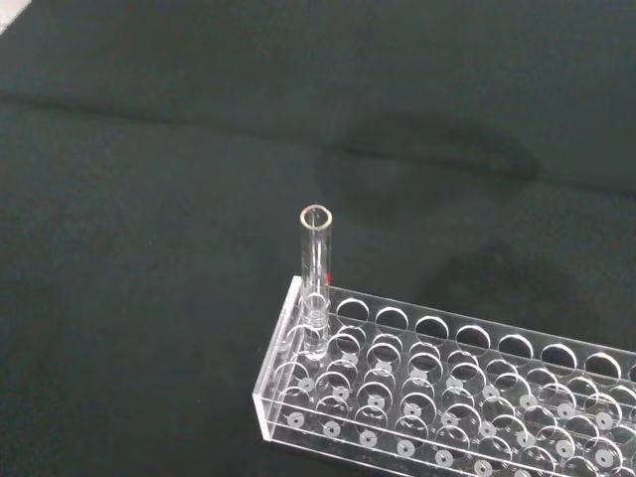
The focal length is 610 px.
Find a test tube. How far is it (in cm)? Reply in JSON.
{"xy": [316, 221], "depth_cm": 31.3}
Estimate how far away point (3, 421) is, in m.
0.40
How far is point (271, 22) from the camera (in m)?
0.67
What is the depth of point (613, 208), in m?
0.51
